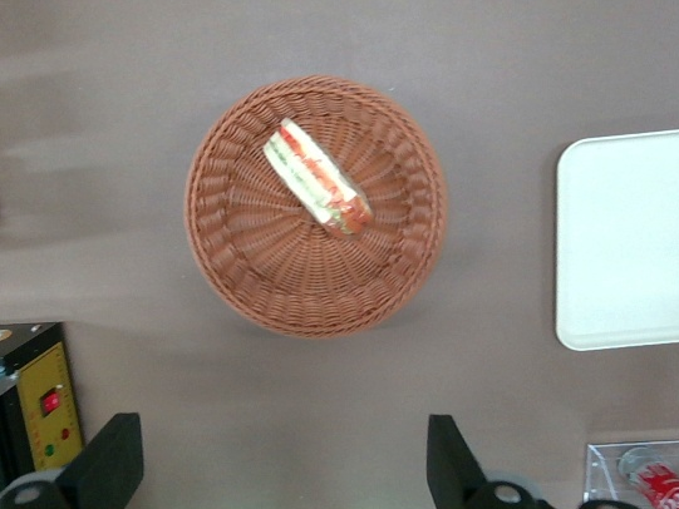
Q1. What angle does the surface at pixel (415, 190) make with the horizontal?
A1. around 59 deg

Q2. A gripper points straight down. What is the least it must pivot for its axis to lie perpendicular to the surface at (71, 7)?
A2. around 0 deg

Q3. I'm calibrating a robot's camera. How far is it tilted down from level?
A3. around 79 deg

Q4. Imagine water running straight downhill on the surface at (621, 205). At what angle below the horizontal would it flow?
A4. around 0 deg

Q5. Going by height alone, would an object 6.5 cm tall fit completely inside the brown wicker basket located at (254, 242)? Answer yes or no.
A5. no

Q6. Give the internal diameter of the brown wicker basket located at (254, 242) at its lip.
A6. around 27.5 cm

